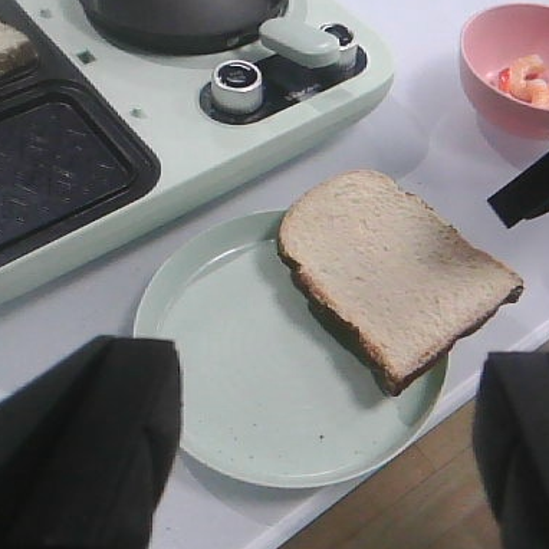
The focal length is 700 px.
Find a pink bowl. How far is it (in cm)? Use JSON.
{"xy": [503, 33], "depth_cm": 58.9}
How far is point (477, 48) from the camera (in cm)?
57.3
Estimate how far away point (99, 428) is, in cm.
9.0
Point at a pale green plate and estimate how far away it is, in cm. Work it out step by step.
Position in the image: (283, 407)
Edge pixels: (162, 267), (381, 465)
Size in the image = sqrt((381 - 162)**2 + (465 - 267)**2) = 295 px
Real size ~ 17.4 cm
Depth = focal length * real size / size in the image = 700 * 17.4 / 295 = 41.3 cm
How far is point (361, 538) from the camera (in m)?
1.117
